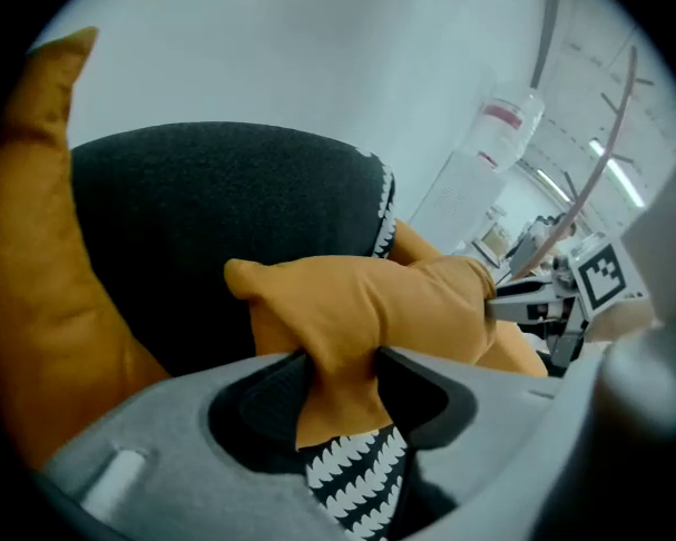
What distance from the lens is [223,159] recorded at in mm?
117

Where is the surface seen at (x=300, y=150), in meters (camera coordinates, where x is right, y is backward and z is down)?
(-0.045, -0.169, -0.139)

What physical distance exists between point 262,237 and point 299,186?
73 millimetres

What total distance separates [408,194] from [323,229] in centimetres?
50.7

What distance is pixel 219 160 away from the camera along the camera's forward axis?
115mm

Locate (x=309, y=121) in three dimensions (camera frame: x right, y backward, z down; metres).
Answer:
(-0.041, -0.182, -0.201)

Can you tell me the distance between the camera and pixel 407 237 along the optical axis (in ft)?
1.190

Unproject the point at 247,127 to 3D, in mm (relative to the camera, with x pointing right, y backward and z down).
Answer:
(-93, -129, -146)

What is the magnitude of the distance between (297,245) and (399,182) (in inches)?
16.77

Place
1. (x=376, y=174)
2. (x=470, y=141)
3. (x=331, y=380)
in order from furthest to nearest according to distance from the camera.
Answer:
(x=470, y=141) > (x=376, y=174) > (x=331, y=380)

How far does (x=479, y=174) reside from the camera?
1.735ft

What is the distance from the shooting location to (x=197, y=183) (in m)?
0.109

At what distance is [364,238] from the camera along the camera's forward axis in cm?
32.8

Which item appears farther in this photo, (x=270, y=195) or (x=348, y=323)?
(x=270, y=195)

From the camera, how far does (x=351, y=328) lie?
11.1 cm

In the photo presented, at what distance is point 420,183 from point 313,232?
1.929ft

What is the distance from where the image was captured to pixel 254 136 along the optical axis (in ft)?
0.435

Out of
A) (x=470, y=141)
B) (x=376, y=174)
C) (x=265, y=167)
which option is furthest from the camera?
(x=470, y=141)

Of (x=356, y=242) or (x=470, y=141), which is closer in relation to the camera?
(x=356, y=242)

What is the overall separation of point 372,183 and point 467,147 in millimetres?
726

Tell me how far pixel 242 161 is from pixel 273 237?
0.085 meters

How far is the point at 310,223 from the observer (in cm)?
21.4

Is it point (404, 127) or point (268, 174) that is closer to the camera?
point (268, 174)
